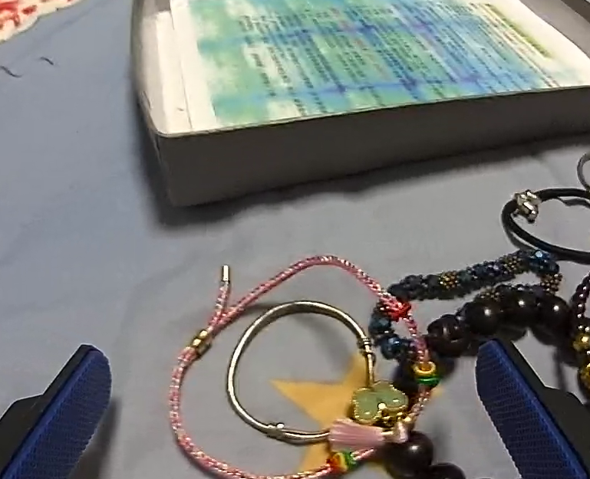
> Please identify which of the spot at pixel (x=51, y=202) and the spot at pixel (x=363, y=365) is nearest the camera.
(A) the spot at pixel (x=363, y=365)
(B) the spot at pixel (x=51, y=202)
A
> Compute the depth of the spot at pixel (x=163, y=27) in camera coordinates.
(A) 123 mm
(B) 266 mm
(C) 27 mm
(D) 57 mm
B
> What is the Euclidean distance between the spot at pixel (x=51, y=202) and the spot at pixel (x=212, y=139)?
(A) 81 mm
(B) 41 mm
A
